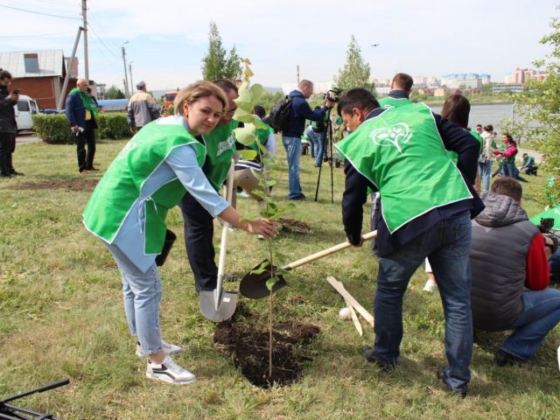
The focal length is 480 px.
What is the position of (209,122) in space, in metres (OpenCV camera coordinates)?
(-0.35, -0.44, 2.36)

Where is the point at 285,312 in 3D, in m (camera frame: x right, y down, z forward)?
(0.04, 0.77, 3.56)

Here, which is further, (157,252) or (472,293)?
(472,293)

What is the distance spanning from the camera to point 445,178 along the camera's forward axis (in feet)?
7.97

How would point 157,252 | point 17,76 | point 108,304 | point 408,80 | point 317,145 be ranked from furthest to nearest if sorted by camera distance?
point 17,76
point 317,145
point 408,80
point 108,304
point 157,252

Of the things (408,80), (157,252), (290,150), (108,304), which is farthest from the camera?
(290,150)

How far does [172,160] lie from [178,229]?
140 inches

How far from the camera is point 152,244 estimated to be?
2.35 m

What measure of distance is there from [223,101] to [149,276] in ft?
3.18

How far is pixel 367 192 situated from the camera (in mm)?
2706

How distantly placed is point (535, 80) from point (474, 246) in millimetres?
4008

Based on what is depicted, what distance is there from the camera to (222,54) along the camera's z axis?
3706cm

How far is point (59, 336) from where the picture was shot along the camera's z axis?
9.86 ft

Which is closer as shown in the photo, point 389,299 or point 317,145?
point 389,299

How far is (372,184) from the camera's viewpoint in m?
2.60

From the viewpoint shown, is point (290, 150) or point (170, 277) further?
point (290, 150)

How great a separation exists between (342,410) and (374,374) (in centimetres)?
42

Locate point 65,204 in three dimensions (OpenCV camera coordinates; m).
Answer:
(-2.92, -0.08, 6.42)

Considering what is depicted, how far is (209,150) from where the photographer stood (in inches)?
123

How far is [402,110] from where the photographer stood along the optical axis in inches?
103

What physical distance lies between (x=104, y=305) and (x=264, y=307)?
3.89 feet

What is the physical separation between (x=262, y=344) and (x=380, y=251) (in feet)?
3.50

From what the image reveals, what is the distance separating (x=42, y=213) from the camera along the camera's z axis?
18.9ft
